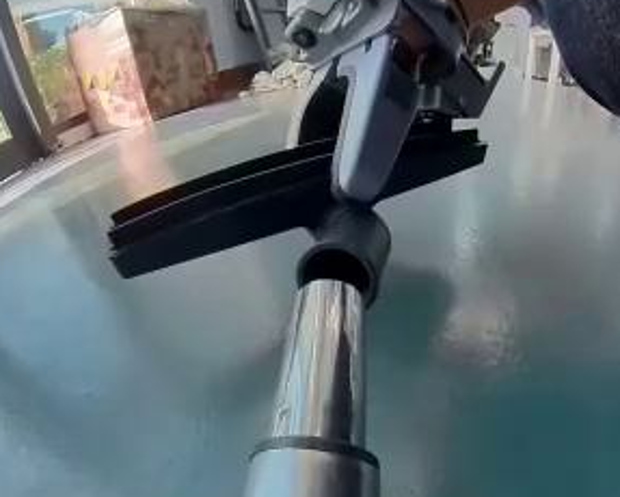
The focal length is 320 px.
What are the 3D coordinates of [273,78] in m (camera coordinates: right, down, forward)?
(-0.189, -0.924, 1.771)

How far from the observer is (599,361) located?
16.0 cm

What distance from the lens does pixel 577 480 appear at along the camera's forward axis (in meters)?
0.105

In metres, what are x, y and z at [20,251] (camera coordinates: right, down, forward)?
(-0.442, -0.024, 0.414)

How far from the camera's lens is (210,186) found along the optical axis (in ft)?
0.572

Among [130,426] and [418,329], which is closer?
[130,426]

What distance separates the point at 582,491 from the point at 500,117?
855 mm

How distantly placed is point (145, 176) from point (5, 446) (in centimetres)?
53.4

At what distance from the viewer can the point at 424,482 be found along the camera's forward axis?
4.62 inches

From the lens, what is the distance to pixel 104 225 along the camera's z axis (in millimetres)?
418

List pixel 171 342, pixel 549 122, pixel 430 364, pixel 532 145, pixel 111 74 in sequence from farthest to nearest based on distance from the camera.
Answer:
pixel 111 74
pixel 549 122
pixel 532 145
pixel 171 342
pixel 430 364

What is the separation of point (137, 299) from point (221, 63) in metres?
2.333

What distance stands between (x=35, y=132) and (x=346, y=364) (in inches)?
72.79

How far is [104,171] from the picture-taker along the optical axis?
2.358 feet

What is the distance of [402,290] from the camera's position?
0.770 ft

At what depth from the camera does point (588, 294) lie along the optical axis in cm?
21.2

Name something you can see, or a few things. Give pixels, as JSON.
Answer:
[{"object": "wand", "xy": [320, 379]}]

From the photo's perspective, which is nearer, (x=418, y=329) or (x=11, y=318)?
(x=418, y=329)
